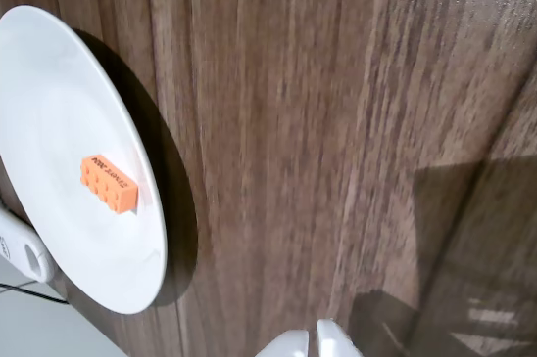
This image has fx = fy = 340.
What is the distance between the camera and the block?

about 193 millimeters

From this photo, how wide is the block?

about 20 millimeters

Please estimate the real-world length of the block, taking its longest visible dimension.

about 42 millimeters

